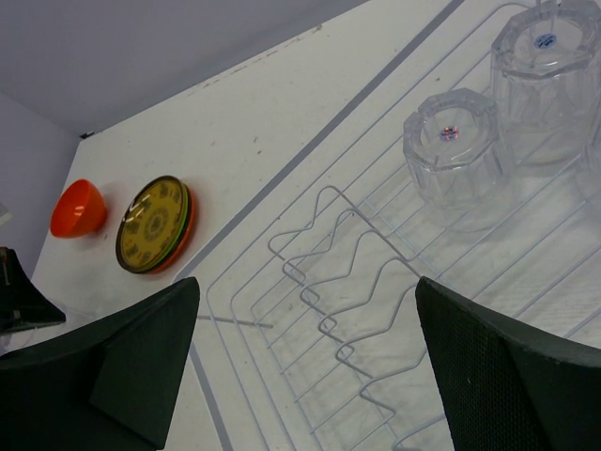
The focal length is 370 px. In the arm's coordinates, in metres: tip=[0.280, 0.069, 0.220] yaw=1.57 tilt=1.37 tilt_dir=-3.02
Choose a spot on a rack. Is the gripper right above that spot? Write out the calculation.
Rack: pixel (331, 373)
Spot straight below the gripper: (435, 346)
Gap right in the image ≈ -0.099 m
Gap up in the image ≈ -0.016 m
Image right, in the arm's axes = (cos(yaw), sin(yaw)) = (cos(1.57), sin(1.57)) = (0.001, 1.000)
Image up, in the arm's axes = (-sin(yaw), cos(yaw)) = (-1.000, 0.001)
Move = gap right · image right + gap up · image up = -0.099 · (0.001, 1.000) + (-0.016) · (-1.000, 0.001) = (0.016, -0.099) m
New position = tip + move = (0.280, 0.069) + (0.016, -0.099) = (0.296, -0.030) m
Distance to move = √(0.016² + (-0.099)²) = 0.100 m
Lined up (within 0.02 m)? 0.100 ≥ 0.02, so no
